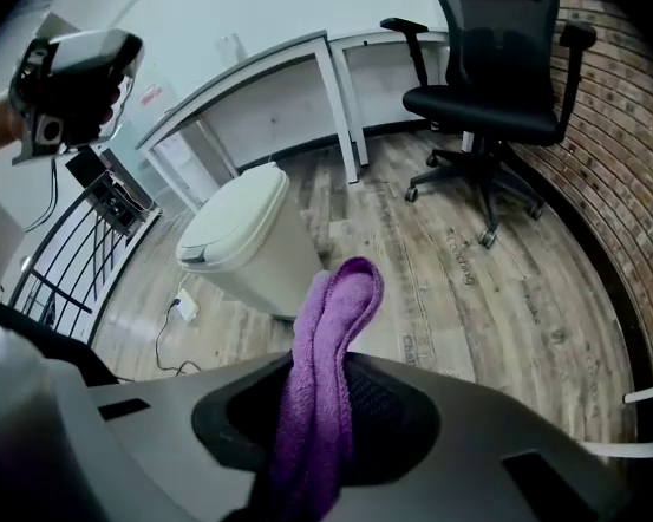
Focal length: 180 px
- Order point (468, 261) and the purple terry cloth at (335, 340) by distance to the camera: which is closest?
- The purple terry cloth at (335, 340) is closer to the camera.
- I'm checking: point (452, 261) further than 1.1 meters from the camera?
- no
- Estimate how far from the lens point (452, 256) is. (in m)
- 0.56 meters from the camera.
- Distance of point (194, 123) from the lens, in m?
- That's 1.09 meters.
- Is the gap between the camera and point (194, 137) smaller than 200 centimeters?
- yes
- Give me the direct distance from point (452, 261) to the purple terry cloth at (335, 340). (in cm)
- Roughly 63 centimeters in a straight line.
